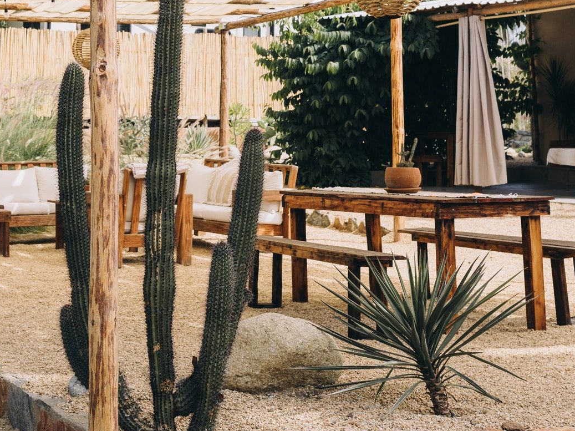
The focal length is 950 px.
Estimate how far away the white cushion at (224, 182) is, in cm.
767.2
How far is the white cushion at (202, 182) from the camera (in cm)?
793.4
